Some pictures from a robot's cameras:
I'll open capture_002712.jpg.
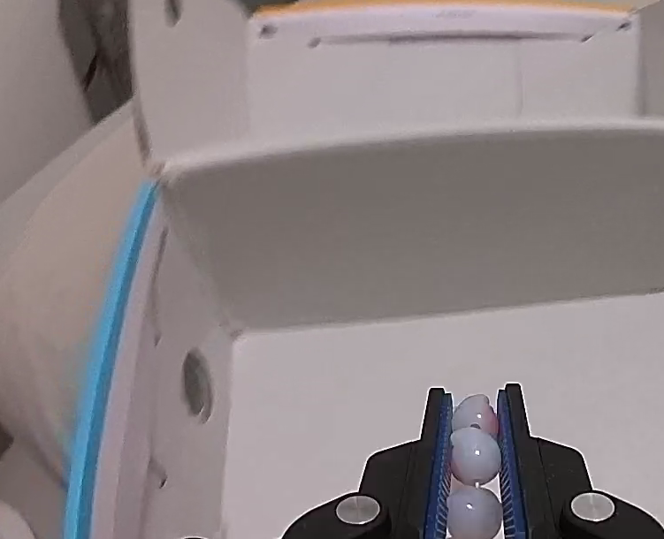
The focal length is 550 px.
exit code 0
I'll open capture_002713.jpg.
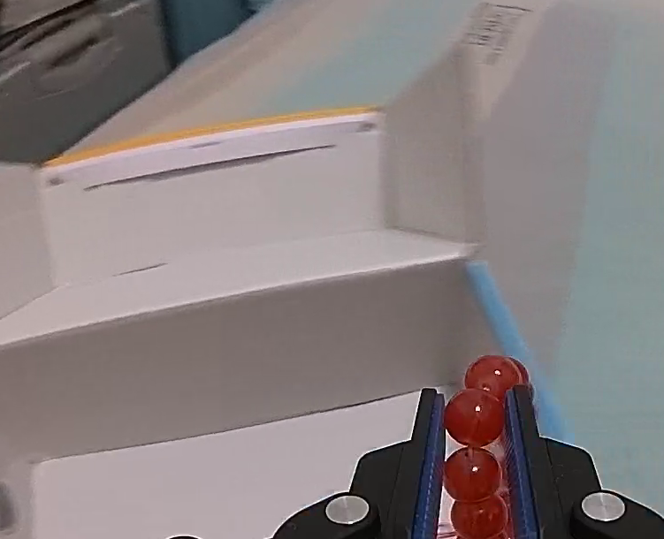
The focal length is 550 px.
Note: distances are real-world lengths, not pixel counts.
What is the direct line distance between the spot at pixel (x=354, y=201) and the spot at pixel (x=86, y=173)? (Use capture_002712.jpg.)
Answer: I get 30.7 centimeters.
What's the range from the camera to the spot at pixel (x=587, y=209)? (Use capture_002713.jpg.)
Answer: Approximately 51.8 centimeters.
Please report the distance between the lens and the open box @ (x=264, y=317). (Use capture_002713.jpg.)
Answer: Looks like 29.4 centimeters.
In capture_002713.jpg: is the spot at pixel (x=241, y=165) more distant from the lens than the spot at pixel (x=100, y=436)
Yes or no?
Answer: yes
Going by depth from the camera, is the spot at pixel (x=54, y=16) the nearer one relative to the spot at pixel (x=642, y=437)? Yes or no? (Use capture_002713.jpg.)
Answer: no
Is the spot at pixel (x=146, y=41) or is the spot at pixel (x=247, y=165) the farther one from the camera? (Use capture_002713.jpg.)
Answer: the spot at pixel (x=146, y=41)
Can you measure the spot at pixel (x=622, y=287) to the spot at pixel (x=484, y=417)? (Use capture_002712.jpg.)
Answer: Around 21.8 centimeters.
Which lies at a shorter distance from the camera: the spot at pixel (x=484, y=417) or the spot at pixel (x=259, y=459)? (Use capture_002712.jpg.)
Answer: Going with the spot at pixel (x=484, y=417).
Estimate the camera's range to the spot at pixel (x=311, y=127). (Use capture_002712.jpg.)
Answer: Approximately 43.8 centimeters.
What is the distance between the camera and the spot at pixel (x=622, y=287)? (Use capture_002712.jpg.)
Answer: That's 28.1 centimeters.
